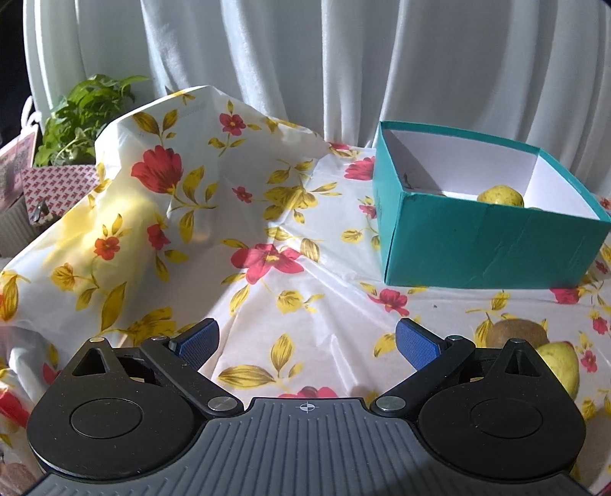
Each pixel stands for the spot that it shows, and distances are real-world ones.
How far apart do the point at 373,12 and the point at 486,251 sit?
0.422 metres

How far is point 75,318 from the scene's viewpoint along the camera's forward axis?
194 millimetres

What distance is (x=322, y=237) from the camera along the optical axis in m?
0.344

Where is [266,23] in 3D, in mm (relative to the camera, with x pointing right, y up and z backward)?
(-70, 405, -384)

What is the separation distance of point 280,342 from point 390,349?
0.317 ft

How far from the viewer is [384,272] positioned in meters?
0.278

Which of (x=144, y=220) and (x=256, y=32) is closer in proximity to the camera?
(x=144, y=220)

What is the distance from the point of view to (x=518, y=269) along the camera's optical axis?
24.0 centimetres

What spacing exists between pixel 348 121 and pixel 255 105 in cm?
18.4

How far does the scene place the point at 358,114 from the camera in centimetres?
47.8

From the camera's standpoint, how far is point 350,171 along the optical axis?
0.466 metres

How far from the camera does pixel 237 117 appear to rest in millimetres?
399

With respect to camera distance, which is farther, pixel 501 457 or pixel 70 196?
pixel 70 196

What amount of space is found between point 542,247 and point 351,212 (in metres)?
0.247

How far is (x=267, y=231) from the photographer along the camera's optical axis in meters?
0.353

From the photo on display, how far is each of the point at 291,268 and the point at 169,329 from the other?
143 millimetres

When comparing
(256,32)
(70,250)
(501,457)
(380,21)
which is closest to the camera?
(501,457)

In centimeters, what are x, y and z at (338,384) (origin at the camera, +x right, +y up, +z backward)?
(2.6, -10.6, -21.0)

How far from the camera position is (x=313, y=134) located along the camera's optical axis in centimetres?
46.3

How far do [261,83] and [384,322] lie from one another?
453mm

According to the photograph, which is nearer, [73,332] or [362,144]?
[73,332]

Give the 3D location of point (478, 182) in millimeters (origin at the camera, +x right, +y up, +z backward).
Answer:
(278, 111, -390)

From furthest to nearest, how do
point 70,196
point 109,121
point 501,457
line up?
point 109,121 → point 70,196 → point 501,457
